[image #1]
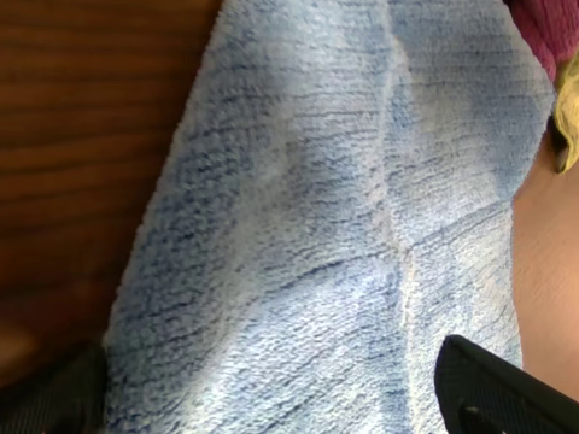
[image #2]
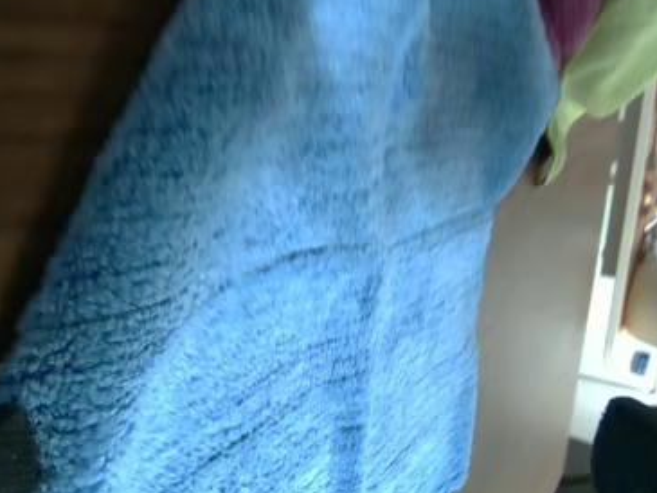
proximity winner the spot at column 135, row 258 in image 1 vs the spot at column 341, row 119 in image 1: spot at column 135, row 258 in image 1
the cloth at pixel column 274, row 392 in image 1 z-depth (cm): 13.8
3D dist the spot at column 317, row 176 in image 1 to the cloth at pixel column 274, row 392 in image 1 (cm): 7.8
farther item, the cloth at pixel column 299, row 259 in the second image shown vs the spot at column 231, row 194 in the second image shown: cloth at pixel column 299, row 259 in the second image shown
